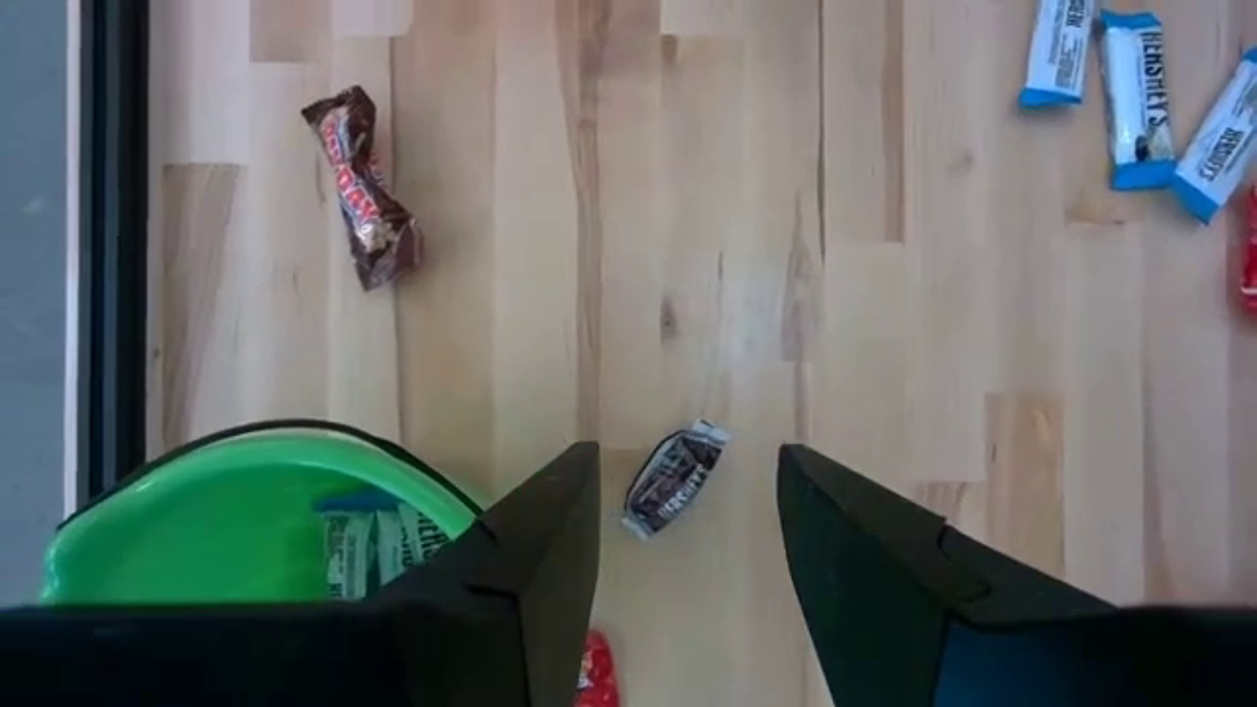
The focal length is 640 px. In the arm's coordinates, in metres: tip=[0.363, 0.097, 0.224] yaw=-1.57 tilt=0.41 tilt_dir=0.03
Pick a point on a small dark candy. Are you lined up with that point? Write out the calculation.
Small dark candy: at (674, 476)
Spot straight below the gripper: (661, 420)
Error right in the image ≈ 0.006 m
Error up in the image ≈ -0.027 m
Image right, in the arm's axes = (cos(yaw), sin(yaw)) = (cos(-1.57), sin(-1.57)) = (0.001, -1.000)
Image up, in the arm's axes = (-sin(yaw), cos(yaw)) = (1.000, 0.001)
Move = error right × image right + error up × image up = 0.006 × (0.001, -1.000) + (-0.027) × (1.000, 0.001) = (-0.027, -0.006) m
Target = tip + move = (0.363, 0.097) + (-0.027, -0.006) = (0.336, 0.091) m
Length of the move = √((-0.027)² + (-0.006)²) = 0.028 m
Lined up (within 0.02 m)? 0.028 ≥ 0.02, so no
